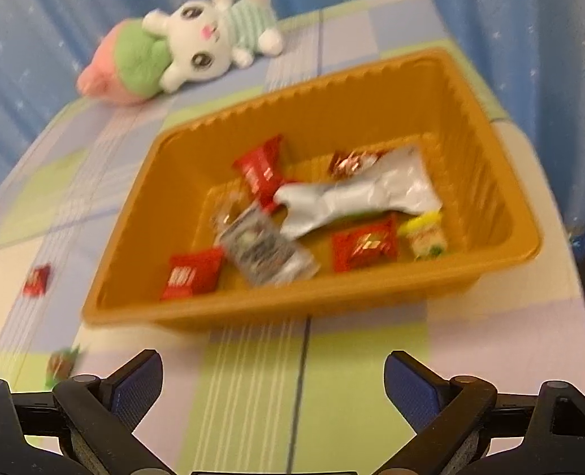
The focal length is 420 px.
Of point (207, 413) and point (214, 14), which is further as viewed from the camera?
point (214, 14)

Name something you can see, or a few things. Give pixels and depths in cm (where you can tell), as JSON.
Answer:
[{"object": "red candy", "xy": [38, 282], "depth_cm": 40.5}, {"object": "silver packet", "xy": [360, 195], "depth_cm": 29.2}, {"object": "orange tray", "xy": [489, 120]}, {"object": "green-wrapped candy", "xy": [63, 364], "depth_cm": 30.9}]

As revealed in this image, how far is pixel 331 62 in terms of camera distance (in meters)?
0.489

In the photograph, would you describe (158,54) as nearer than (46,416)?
No

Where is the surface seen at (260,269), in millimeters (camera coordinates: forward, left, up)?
(282, 21, -21)

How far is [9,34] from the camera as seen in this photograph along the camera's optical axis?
2.447 ft

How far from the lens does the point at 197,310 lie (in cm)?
22.4

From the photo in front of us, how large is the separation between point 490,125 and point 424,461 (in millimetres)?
223

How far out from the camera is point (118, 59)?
0.544 m

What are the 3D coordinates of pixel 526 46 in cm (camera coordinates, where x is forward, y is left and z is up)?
(72.7, -49.4, 40.6)

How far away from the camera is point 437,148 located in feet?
1.073

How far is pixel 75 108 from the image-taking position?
79.5 cm

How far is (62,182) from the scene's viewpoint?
566 millimetres

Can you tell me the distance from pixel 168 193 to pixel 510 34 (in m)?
0.766

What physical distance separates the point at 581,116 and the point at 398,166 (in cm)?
71.8

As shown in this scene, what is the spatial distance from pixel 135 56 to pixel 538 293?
577 mm

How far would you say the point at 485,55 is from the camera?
76.6cm

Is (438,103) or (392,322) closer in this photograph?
(392,322)
